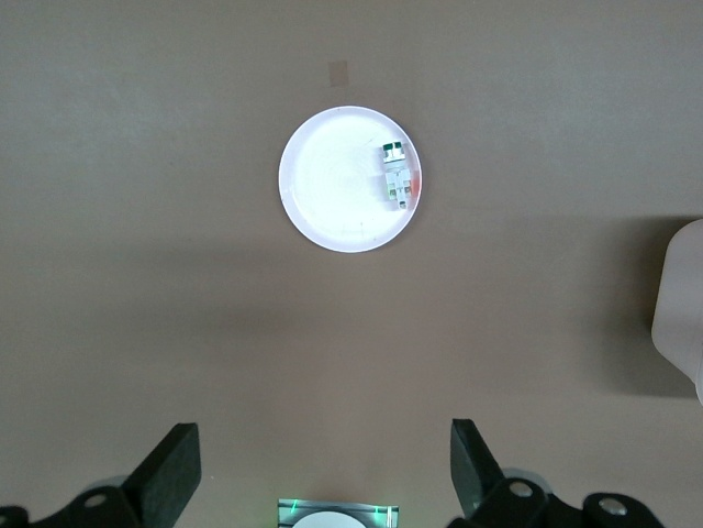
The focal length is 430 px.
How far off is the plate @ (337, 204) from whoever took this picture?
574 mm
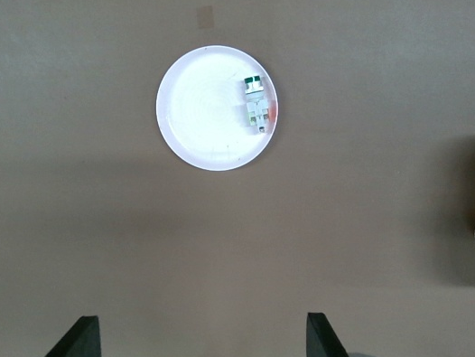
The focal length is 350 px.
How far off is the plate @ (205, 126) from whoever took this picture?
554 mm
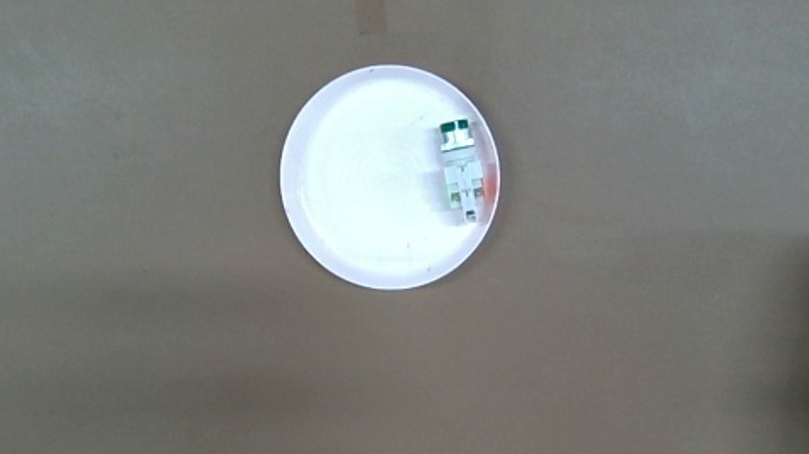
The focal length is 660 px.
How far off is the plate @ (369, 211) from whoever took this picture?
573 mm
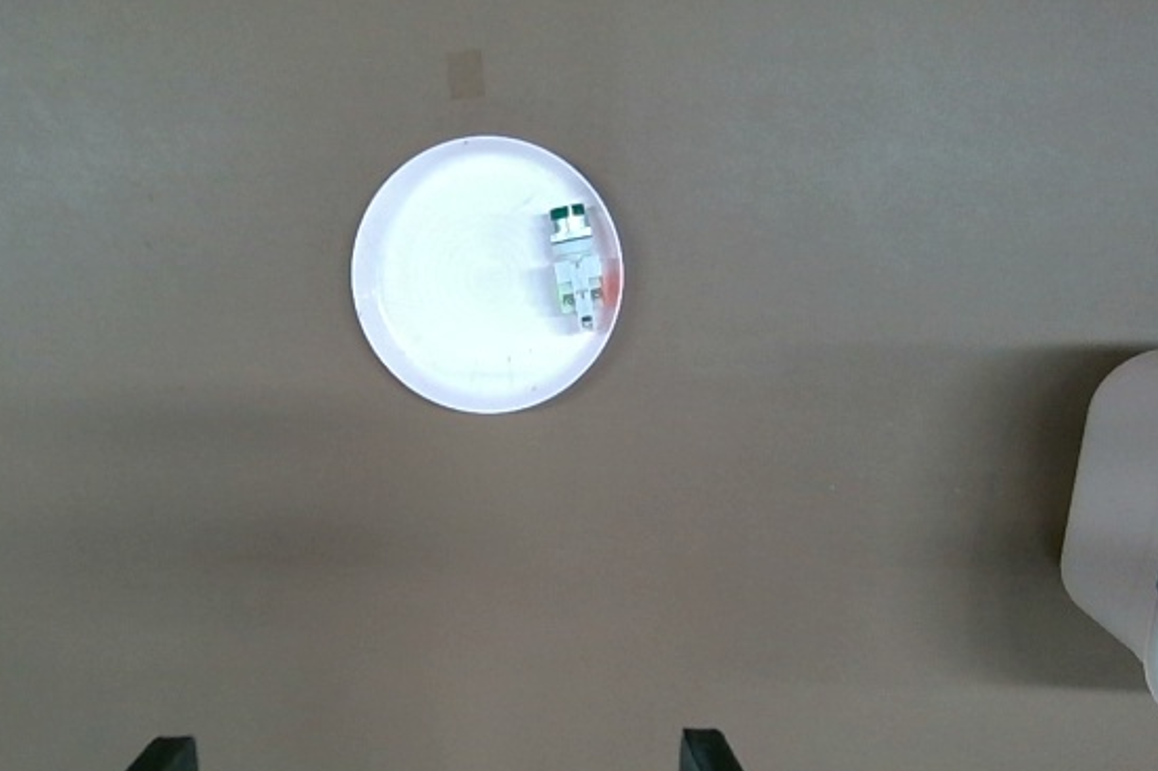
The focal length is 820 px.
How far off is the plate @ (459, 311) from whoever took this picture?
577 mm
